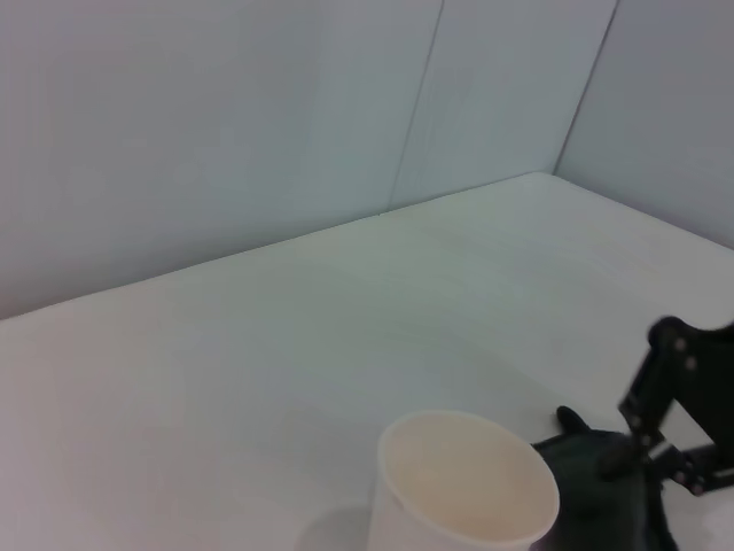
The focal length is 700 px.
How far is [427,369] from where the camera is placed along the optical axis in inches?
18.95

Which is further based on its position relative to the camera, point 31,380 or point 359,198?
point 359,198

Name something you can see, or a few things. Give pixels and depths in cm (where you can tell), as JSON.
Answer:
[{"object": "cup", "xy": [465, 488], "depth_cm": 31.2}, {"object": "rag", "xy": [596, 488]}]

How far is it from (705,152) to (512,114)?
0.811ft

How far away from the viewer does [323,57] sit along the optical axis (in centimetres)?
54.5

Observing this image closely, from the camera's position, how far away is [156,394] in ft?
1.302

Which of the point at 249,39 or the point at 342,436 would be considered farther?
the point at 249,39

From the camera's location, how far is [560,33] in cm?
79.7

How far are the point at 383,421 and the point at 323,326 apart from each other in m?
0.101

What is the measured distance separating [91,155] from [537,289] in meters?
0.390

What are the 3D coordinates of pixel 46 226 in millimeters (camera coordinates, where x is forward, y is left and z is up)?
(441, 196, 33)

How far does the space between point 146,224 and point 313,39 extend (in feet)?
0.609

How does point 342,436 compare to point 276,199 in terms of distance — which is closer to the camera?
point 342,436

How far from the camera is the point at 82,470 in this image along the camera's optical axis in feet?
1.114

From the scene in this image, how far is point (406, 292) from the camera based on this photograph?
57.1 centimetres

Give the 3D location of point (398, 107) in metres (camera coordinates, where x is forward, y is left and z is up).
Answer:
(0.644, -0.036, 0.158)

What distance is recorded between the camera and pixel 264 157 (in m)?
0.550

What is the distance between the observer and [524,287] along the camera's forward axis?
24.83 inches
